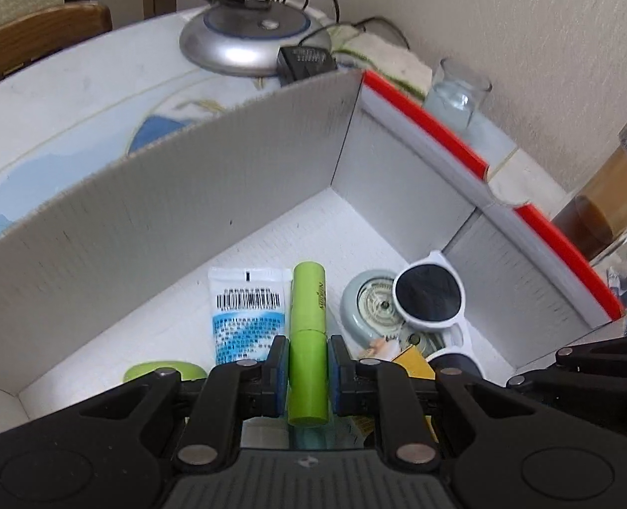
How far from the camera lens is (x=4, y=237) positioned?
108mm

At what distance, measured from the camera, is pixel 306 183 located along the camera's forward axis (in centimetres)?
26.2

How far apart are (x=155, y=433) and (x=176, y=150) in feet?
0.40

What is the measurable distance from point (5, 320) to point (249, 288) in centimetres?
14.3

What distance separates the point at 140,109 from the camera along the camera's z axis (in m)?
0.31

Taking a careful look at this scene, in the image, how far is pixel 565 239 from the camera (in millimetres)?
164

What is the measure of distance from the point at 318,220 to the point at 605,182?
0.751 feet

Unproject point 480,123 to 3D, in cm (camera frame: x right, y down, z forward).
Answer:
(20.5, -16.0, 40.3)

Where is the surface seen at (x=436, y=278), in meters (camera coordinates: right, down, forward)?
(0.076, 0.015, 0.223)

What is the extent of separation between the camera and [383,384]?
0.09 m

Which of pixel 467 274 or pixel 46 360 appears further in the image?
pixel 467 274

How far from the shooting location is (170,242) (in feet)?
0.64

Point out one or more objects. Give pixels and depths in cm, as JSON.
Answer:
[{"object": "blue-printed tube", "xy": [249, 308], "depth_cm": 21.3}, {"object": "white cardboard box", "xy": [172, 203], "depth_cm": 17.7}, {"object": "round grey gadget", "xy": [368, 308], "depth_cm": 23.0}, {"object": "green tube", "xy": [309, 323], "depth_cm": 15.6}, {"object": "black adapter", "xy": [306, 61], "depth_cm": 32.6}]

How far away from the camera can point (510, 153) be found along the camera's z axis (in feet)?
1.26

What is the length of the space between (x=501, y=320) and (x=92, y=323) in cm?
25.9

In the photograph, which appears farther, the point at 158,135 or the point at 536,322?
the point at 158,135

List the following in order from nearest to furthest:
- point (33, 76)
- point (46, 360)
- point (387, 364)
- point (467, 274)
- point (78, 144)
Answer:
point (387, 364) < point (46, 360) < point (467, 274) < point (78, 144) < point (33, 76)

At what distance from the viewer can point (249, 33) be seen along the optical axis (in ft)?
1.17
